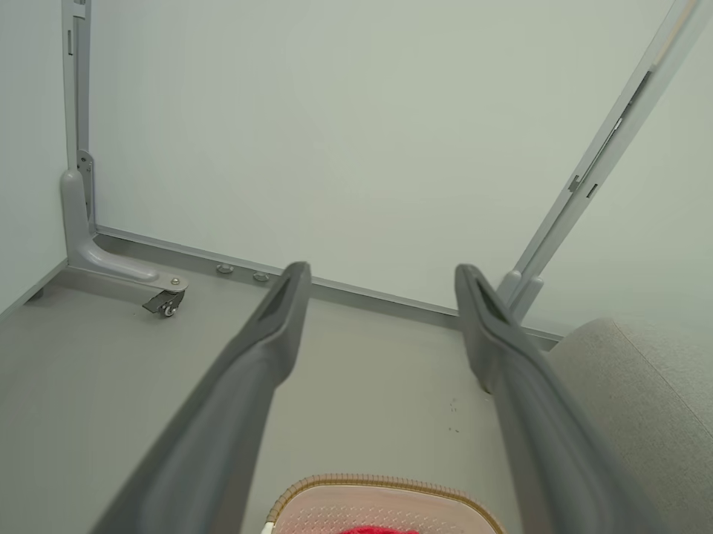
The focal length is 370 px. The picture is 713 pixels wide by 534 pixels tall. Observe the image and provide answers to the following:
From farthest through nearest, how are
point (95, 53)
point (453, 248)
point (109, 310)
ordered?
point (453, 248), point (109, 310), point (95, 53)

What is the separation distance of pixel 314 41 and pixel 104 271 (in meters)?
0.56

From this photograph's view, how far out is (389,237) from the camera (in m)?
0.82

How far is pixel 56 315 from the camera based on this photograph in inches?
26.16

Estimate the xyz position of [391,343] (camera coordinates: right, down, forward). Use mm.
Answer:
(84, 184, 876)

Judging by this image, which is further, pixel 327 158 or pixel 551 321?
pixel 551 321

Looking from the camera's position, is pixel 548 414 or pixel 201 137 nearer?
pixel 548 414

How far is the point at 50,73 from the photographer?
48.7 centimetres

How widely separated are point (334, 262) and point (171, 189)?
0.37 metres

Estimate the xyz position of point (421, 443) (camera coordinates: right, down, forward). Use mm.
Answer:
(121, 328, 678)

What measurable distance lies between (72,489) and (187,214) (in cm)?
49.5

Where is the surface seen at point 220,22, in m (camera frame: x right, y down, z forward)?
(-0.222, -0.401, 0.582)

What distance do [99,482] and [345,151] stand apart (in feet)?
2.11

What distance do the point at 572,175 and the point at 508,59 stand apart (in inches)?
11.40

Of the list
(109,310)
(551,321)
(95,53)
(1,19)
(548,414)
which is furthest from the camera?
(551,321)

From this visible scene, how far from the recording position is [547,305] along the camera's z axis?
0.94 metres

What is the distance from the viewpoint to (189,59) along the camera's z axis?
610 millimetres

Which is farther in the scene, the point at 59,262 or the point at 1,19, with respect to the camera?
the point at 59,262

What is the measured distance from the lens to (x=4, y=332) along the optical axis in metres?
0.61

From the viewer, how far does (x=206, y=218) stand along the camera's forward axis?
774 mm

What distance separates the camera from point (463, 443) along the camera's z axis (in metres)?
0.71

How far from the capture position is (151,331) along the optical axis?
2.299ft

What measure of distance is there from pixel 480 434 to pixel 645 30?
32.76 inches
